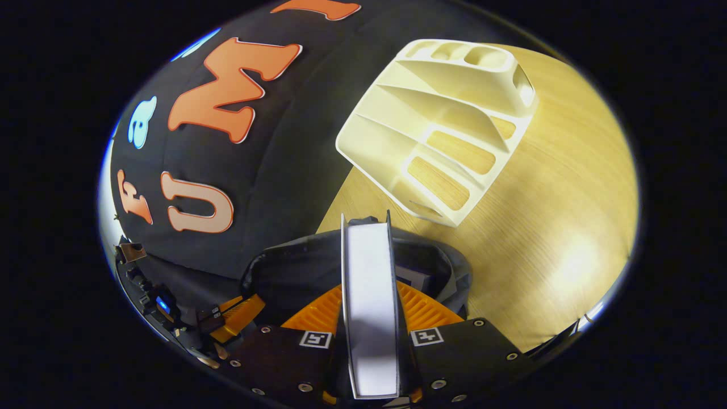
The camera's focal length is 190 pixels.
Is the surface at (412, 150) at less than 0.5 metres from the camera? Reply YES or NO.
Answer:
YES
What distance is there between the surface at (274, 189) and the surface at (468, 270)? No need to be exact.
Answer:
around 61 centimetres
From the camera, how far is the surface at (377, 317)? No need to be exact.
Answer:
around 10 centimetres
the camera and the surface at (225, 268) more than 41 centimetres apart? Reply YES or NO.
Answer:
YES
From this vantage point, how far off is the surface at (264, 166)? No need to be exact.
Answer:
around 50 centimetres
